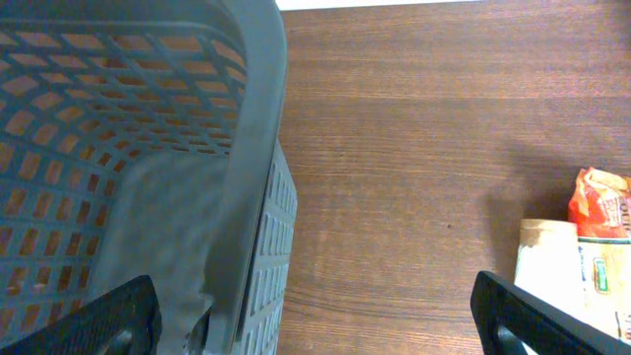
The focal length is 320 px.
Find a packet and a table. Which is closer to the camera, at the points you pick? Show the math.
Packet: at (601, 201), depth ≈ 30.3 cm
Table: at (414, 148), depth ≈ 40.5 cm
Compare the depths: 30.3 < 40.5
Closer: packet
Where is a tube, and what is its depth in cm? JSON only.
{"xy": [547, 266], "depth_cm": 31.6}
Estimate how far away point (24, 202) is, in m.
0.295
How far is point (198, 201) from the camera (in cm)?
39.4
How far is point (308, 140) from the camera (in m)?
0.428
